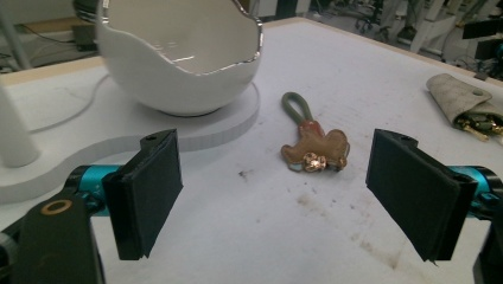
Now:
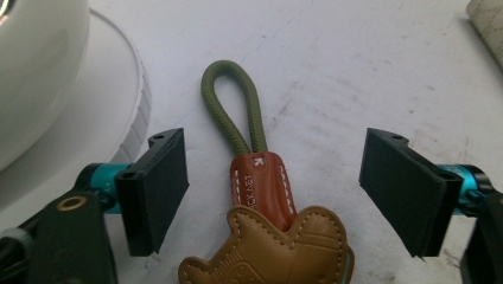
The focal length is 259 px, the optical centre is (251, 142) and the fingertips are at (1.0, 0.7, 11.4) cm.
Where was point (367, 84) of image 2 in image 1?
[363, 110]
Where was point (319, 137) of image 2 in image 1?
[337, 125]
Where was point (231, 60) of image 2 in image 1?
[295, 92]
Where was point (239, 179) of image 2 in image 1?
[303, 128]
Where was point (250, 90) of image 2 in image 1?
[304, 103]
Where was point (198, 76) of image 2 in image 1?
[279, 98]
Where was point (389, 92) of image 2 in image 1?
[376, 115]
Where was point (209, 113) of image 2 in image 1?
[285, 110]
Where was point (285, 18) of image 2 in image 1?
[320, 80]
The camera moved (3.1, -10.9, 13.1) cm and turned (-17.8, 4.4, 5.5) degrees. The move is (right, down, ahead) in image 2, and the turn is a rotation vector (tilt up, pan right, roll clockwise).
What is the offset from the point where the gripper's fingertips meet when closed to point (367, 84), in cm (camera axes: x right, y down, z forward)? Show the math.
In image 1: (363, 110)
Lens distortion: small
With the camera's turn undone = (363, 110) rotated by (17.8, -4.4, -5.5) degrees = (342, 14)
Disparity in y = 14 - 84 = -70 px
Pixels from centre = 14 - 142 = -128 px
Depth = (focal length · move down - pixels from centre · move ahead) / disparity = (259 · (-10.9) - (-128) · 13.1) / (-70) = (-2823.1 - (-1676.8)) / (-70) = -1146.3 / (-70) = 16.4 cm
Right of the camera = (x - centre x) · depth / focal length = (367 - 251) · 16.4 / 259 = 7.3 cm
Down from the camera = (y - centre y) · depth / focal length = (84 - 142) · 16.4 / 259 = -3.7 cm
Offset = (right, down, depth) - fingertips = (7.3, -3.7, 16.4) - (1.0, 0.7, 11.4) = (6.3, -4.4, 5.0) cm
Is that point where the fingertips would close? no
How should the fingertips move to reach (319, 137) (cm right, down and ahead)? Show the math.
In image 1: (337, 125)
Lens distortion: small
With the camera's turn undone = (337, 125) rotated by (17.8, -4.4, -5.5) degrees = (315, 33)
Disparity in y = 33 - 137 = -104 px
Pixels from centre = 33 - 142 = -109 px
Depth = (focal length · move down - pixels from centre · move ahead) / disparity = (259 · (-10.9) - (-109) · 13.1) / (-104) = (-2823.1 - (-1427.9)) / (-104) = -1395.2 / (-104) = 13.4 cm
Right of the camera = (x - centre x) · depth / focal length = (319 - 251) · 13.4 / 259 = 3.5 cm
Down from the camera = (y - centre y) · depth / focal length = (137 - 142) · 13.4 / 259 = -0.3 cm
Offset = (right, down, depth) - fingertips = (3.5, -0.3, 13.4) - (1.0, 0.7, 11.4) = (2.5, -1.0, 2.0) cm
Is that point where the fingertips would close? no
